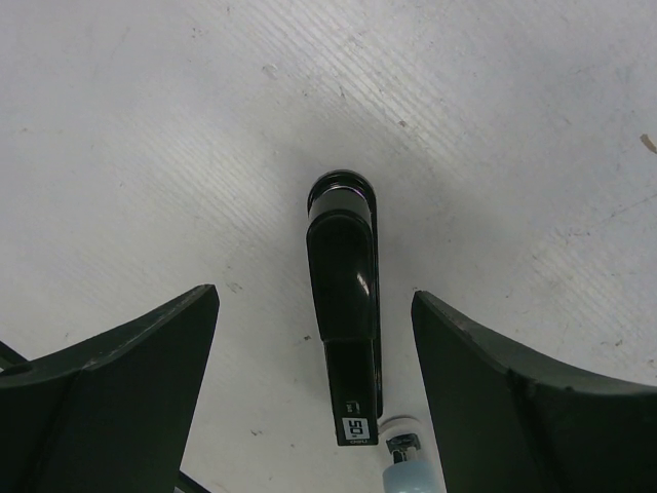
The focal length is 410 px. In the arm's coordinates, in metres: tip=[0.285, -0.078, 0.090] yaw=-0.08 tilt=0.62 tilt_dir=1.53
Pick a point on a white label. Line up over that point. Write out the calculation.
White label: at (356, 430)
Spot straight below the gripper: (316, 277)
Gap right in the picture ≈ 0.020 m
Gap up in the picture ≈ -0.096 m
Picture right, in the arm's axes = (cos(yaw), sin(yaw)) = (cos(-0.08), sin(-0.08)) = (0.997, -0.080)
Picture up, in the arm's axes = (-sin(yaw), cos(yaw)) = (0.080, 0.997)
Move = gap right × picture right + gap up × picture up = 0.020 × (0.997, -0.080) + (-0.096) × (0.080, 0.997) = (0.012, -0.097) m
Goal = tip + move = (0.285, -0.078) + (0.012, -0.097) = (0.297, -0.175) m
Length of the move = √(0.012² + (-0.097)²) = 0.098 m
Lined up to begin with (within 0.02 m)? 0.098 ≥ 0.02, so no
